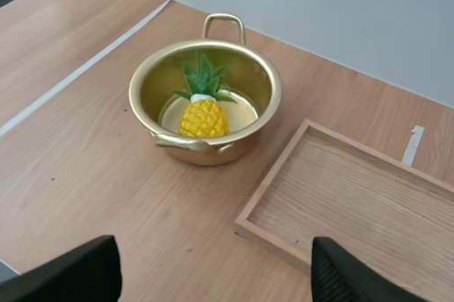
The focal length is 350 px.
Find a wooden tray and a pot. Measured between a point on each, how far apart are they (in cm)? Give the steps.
Wooden tray: at (445, 244), depth ≈ 35.0 cm
Pot: at (251, 75), depth ≈ 43.4 cm
Difference across the image ≈ 27.7 cm
Depth difference = 43.4 - 35.0 = 8.4 cm
Distance = √(difference across the image² + depth difference²) = √(27.7² + 8.4²) = 28.9 cm
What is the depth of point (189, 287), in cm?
32.4
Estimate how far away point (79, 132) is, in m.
0.423
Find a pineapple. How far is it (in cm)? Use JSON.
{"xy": [203, 119], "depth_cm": 36.7}
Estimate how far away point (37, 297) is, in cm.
7.4
